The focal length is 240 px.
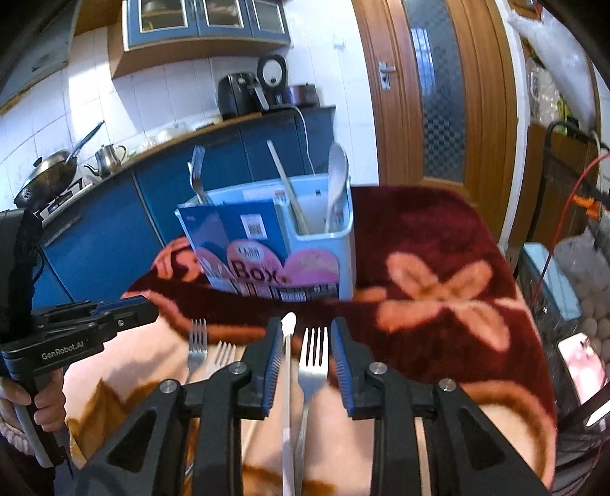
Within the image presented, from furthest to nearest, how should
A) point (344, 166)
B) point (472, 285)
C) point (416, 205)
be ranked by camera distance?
1. point (416, 205)
2. point (472, 285)
3. point (344, 166)

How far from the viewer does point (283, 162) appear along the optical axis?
1.070 meters

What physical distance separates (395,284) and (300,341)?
0.131 m

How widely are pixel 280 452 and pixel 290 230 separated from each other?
0.177 meters

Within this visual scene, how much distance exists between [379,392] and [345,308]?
0.508 ft

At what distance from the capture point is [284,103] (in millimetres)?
1143

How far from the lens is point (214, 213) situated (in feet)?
0.658

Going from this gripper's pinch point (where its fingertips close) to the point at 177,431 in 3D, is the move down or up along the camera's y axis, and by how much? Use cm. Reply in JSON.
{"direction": "down", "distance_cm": 1.7}

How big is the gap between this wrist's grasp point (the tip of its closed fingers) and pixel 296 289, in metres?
0.107

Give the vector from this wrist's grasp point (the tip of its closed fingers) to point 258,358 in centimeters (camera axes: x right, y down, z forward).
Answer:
(-2.0, 0.1, -4.2)

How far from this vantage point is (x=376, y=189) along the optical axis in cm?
45.2

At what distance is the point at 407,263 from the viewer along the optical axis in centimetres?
26.3

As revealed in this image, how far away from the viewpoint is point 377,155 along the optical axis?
128.7cm

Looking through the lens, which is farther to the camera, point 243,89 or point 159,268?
point 243,89

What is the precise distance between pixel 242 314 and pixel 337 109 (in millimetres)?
1482

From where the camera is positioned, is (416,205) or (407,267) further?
(416,205)

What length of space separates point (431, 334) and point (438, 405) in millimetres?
138

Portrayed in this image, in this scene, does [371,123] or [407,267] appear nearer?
[407,267]

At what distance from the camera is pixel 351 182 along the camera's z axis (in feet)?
5.073

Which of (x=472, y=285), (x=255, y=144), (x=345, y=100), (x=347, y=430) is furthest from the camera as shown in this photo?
(x=345, y=100)

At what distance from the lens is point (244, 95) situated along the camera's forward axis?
936mm

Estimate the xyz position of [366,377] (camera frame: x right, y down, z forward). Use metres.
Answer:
(0.022, 0.041, 0.076)

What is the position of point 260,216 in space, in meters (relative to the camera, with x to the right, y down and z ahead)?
(-0.038, -0.041, 0.191)

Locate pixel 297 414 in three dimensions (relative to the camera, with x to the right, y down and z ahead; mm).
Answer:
(-6, 112, 150)

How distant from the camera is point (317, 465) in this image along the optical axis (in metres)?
0.115

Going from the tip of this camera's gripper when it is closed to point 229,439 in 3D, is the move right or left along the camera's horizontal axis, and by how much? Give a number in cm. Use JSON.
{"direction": "left", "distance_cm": 2.1}

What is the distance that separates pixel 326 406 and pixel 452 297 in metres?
0.181
